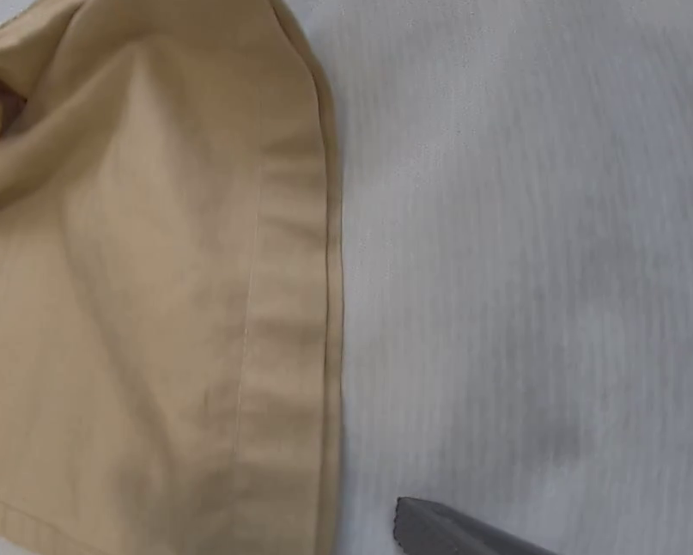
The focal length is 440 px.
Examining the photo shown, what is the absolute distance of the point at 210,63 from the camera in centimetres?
12.1

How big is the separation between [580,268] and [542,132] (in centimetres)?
3.5

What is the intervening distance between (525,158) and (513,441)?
2.55 inches

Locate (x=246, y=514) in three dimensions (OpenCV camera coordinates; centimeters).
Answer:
(-2.2, 5.8, 10.1)

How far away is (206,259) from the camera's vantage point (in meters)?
0.123

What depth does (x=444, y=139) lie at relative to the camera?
12.1 cm

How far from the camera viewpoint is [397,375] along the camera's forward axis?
0.106 metres

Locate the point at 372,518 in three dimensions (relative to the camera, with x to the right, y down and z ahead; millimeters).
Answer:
(8, 54, 97)

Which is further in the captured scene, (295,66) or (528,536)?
(295,66)

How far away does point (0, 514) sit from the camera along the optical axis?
5.15 inches

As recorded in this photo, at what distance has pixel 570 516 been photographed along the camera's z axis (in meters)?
0.085

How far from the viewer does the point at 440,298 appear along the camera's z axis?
109 millimetres

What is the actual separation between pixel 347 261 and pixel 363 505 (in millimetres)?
60

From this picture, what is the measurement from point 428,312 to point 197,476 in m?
0.071

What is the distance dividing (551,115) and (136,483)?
0.505 feet

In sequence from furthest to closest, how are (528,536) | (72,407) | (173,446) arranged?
1. (72,407)
2. (173,446)
3. (528,536)

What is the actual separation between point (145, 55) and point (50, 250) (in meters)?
0.105

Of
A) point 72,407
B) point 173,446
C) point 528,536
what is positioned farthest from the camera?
point 72,407

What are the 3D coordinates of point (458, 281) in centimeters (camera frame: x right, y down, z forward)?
(2.6, 0.1, 10.9)

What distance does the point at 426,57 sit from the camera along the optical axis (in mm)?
132

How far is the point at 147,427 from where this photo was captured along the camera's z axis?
0.119 m

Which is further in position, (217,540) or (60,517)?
(60,517)

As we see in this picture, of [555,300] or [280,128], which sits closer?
[555,300]
